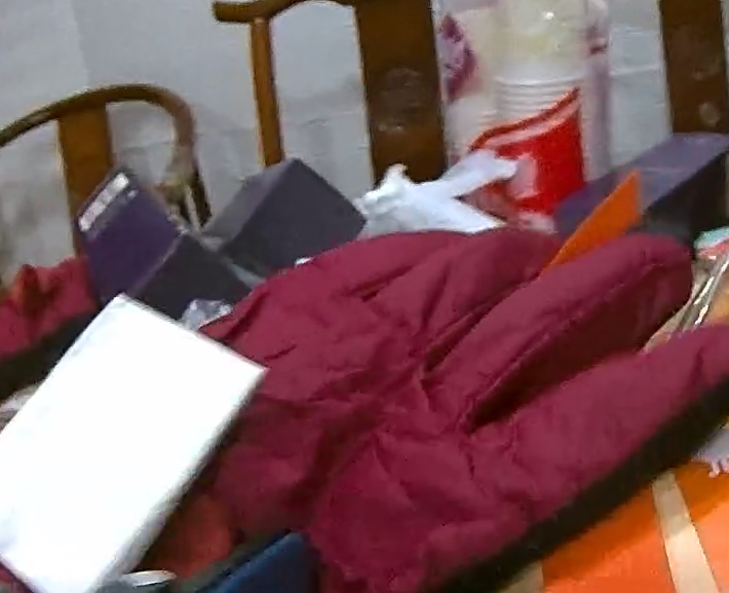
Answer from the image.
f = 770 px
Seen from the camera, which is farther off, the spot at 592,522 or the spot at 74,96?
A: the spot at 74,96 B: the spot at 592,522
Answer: A
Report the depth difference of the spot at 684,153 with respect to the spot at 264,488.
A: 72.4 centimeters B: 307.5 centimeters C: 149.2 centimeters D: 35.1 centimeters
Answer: D
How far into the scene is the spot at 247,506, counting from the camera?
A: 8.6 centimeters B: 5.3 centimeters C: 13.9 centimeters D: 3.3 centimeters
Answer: C
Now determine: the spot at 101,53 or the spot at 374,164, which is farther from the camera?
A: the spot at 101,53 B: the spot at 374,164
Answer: A
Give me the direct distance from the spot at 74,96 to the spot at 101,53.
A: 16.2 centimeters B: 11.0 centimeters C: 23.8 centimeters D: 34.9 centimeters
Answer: B
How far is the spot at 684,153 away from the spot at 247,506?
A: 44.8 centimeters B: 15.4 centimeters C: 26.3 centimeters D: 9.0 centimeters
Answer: A
